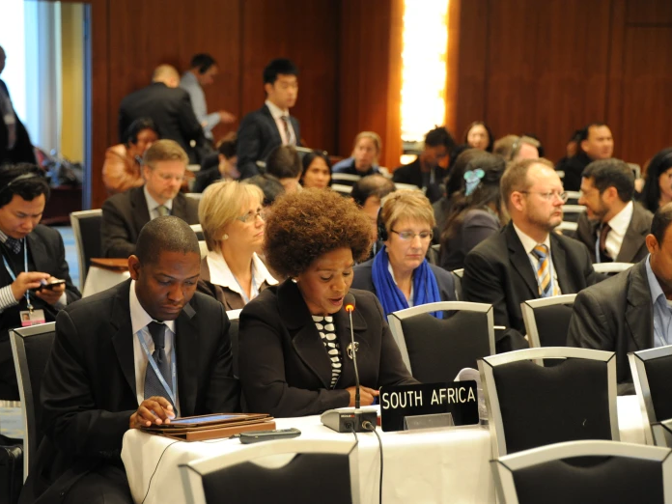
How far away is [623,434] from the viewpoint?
529cm

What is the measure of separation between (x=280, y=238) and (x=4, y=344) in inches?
81.3

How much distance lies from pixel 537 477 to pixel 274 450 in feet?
1.90

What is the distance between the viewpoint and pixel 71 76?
81.5 feet

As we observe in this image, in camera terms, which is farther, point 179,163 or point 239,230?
point 179,163

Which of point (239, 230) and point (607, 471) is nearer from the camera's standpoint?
point (607, 471)

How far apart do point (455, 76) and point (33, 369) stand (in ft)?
50.5

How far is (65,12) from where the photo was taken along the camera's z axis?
24471mm

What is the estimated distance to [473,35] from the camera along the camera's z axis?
20956mm

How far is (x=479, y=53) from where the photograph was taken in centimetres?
2109

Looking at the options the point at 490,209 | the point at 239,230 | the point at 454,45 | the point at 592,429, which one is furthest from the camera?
the point at 454,45

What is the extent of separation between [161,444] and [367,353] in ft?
4.21

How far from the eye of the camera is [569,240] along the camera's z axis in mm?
8320

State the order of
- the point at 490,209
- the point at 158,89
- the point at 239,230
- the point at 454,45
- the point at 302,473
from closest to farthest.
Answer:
the point at 302,473 < the point at 239,230 < the point at 490,209 < the point at 158,89 < the point at 454,45

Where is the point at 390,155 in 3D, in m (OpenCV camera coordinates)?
(0.62, -1.08, 19.97)

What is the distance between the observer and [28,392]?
5670mm

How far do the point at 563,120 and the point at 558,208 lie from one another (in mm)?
13554

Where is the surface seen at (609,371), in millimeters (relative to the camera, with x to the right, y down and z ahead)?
(801, 349, 5182)

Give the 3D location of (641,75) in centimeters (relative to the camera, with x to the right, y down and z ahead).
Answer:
(374, -216, 2168)

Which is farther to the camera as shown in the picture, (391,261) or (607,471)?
(391,261)

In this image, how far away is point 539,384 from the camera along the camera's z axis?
16.7ft

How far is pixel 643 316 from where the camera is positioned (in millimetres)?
6428

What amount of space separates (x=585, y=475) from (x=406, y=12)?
16.2 metres
